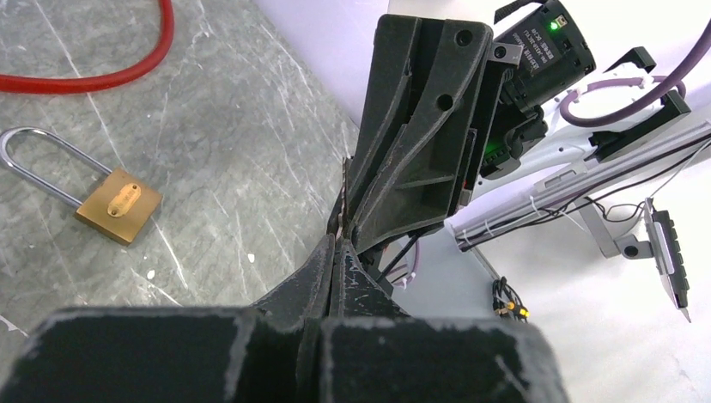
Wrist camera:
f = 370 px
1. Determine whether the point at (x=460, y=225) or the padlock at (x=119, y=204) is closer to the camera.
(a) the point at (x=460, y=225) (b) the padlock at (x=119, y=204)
(b)
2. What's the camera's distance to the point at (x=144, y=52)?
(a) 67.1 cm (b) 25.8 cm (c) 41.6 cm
(c)
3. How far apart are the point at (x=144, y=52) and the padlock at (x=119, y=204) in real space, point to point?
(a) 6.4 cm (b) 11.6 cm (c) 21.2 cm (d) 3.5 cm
(c)
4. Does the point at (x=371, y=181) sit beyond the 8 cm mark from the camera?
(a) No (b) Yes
(b)
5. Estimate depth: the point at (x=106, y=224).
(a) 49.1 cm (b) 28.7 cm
(b)
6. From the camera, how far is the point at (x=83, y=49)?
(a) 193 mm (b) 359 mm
(b)
